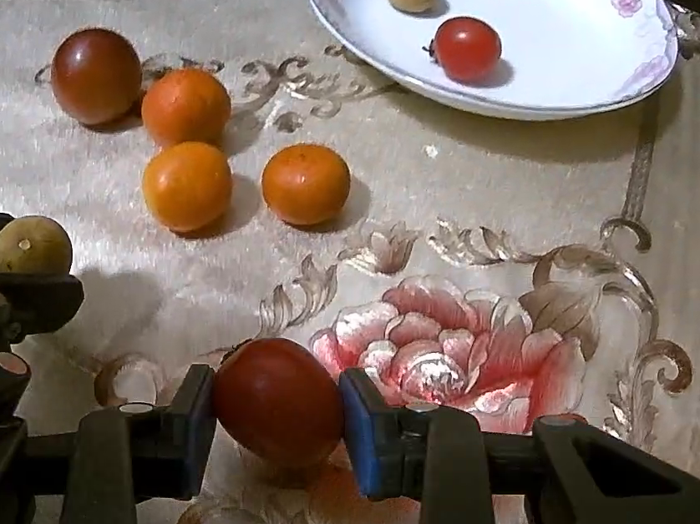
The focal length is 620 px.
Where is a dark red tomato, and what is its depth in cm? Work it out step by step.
Position in the image: (276, 399)
Edge pixels: (231, 355), (329, 453)
Span in the image = √((329 - 231)² + (453 - 355)²) = 139 px
Actual span ≈ 3.1 cm
Distance from the camera = focal length × actual span / span in the image = 620 × 3.1 / 139 = 13.8 cm
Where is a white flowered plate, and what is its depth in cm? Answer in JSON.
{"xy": [587, 33], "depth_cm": 27.4}
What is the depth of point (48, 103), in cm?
27.2
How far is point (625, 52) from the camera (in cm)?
25.5
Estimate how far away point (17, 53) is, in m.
0.296
